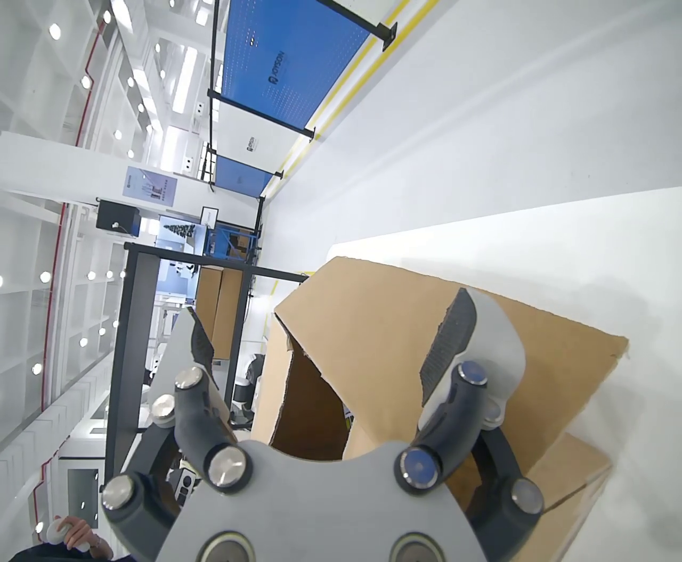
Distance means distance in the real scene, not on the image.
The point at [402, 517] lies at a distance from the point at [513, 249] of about 10 inches.
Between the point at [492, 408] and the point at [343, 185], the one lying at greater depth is the point at [343, 185].
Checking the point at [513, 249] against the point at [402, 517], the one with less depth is the point at [402, 517].
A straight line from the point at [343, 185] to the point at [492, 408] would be 83 inches long.
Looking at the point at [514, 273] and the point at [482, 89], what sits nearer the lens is the point at [514, 273].
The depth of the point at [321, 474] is 2 inches.
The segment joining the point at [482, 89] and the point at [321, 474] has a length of 55 inches.
